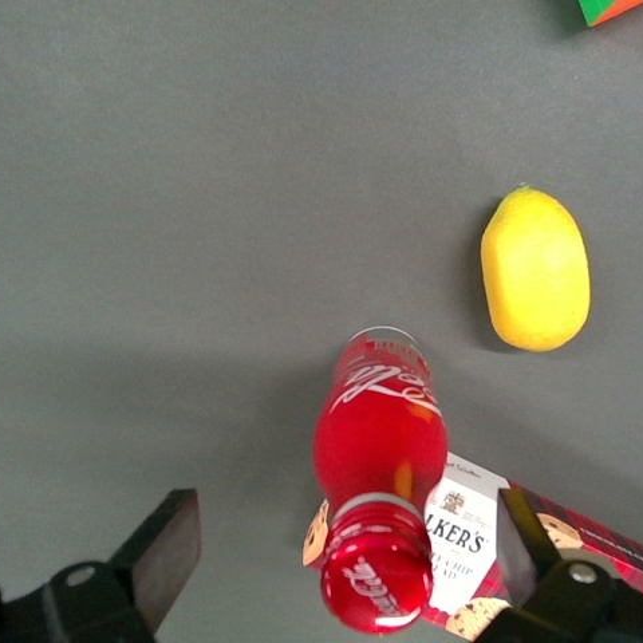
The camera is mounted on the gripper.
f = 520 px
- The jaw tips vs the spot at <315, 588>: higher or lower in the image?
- Higher.
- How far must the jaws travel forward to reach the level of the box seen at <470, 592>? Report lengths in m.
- 0.118m.
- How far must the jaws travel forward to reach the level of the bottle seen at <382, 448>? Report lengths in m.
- 0.009m.
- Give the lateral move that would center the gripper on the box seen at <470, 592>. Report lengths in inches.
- Right: 2.5in.
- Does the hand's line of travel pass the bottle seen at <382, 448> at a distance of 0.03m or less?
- Yes.
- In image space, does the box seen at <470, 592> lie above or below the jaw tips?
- Below.
